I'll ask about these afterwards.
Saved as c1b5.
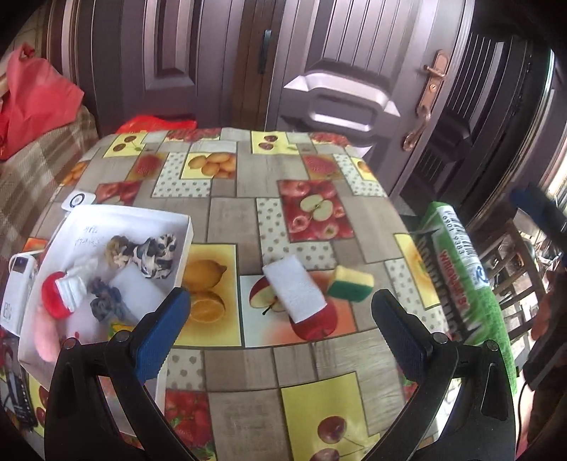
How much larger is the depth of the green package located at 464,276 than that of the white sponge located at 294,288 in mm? 127 millimetres
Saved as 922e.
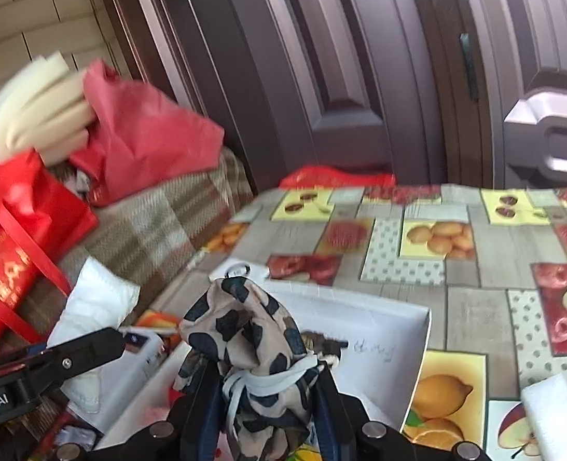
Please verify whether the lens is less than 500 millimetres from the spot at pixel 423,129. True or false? False
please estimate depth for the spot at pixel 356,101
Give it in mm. 805 millimetres
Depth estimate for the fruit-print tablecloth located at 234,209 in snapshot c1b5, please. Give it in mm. 379 millimetres
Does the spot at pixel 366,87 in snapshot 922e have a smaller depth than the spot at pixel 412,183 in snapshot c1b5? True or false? True
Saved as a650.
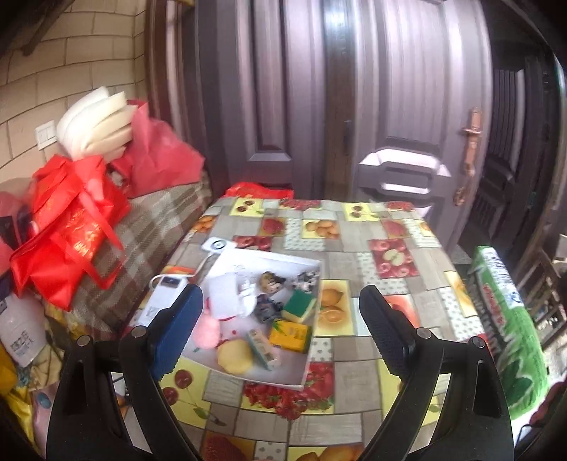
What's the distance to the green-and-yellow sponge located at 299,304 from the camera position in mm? 400 millimetres
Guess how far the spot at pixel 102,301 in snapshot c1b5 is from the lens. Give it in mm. 198 millimetres
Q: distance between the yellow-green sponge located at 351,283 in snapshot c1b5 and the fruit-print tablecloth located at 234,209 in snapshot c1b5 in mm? 232 millimetres
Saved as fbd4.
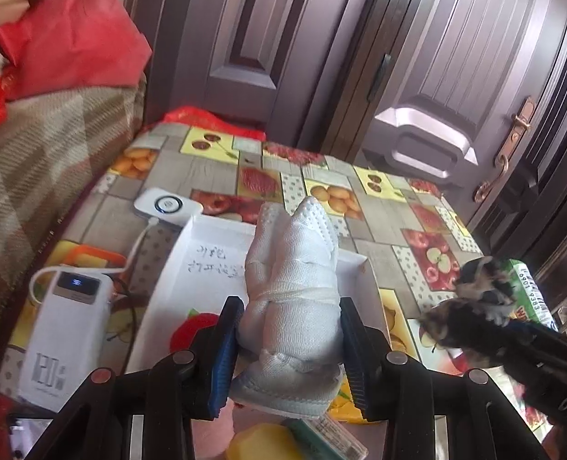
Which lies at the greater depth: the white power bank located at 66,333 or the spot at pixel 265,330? The white power bank located at 66,333
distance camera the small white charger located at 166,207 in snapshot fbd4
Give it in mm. 376 millimetres
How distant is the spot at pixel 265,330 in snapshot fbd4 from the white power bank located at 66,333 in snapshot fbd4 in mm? 217 millimetres
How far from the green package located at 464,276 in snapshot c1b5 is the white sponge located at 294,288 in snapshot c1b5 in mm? 477 millimetres
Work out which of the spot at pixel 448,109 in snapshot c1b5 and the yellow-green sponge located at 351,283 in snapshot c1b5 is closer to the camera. The yellow-green sponge located at 351,283 in snapshot c1b5
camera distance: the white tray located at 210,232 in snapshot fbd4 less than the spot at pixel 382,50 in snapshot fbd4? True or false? True
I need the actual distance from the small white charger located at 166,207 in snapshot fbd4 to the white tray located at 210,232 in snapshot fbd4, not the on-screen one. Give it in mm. 81 millimetres
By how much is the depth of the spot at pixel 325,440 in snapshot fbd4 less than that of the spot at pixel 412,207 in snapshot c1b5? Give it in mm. 1558 millimetres
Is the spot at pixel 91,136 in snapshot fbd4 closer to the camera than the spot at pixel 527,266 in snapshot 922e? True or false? False
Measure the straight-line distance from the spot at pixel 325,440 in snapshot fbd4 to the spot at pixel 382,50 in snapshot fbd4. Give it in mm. 791 millimetres
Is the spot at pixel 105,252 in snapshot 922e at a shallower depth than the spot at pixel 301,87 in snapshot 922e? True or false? True
